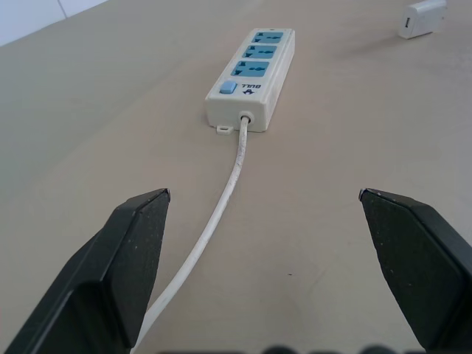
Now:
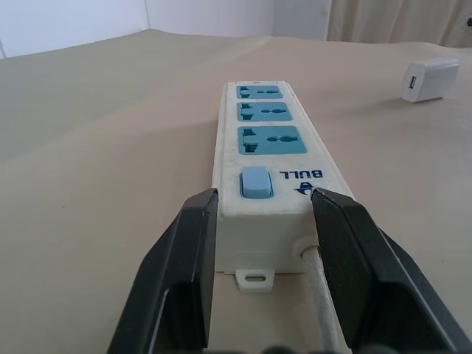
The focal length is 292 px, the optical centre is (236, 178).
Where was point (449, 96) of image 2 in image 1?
[437, 31]
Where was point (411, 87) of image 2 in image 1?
[406, 26]
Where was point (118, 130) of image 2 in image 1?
[198, 76]
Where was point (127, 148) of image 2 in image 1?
[210, 87]
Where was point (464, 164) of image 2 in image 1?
[427, 83]
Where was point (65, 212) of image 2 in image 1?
[192, 123]
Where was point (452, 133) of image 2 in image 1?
[429, 62]
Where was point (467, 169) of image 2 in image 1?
[428, 87]
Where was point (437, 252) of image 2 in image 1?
[391, 131]
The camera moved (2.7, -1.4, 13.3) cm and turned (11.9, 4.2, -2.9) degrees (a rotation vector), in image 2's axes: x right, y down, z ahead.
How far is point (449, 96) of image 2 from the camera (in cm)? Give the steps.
Same point in image 1: (437, 31)
Lens distortion: too large to triangulate
Depth by eye ~ 30.1 cm
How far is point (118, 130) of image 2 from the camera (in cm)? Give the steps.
Same point in image 1: (198, 76)
Lens distortion: small
With the camera's turn undone = (198, 76) rotated by (-11.9, -4.2, 2.9) degrees = (182, 137)
Parallax in x = 182 - 118 = 64 px
Pixels from centre = 182 - 236 = -54 px
Depth = (focal length * move right - pixels from centre * move ahead) / parallax = (292 * 2.7 - (-54) * 13.3) / 64 = (788.4 - (-718.2)) / 64 = 1506.6 / 64 = 23.5 cm
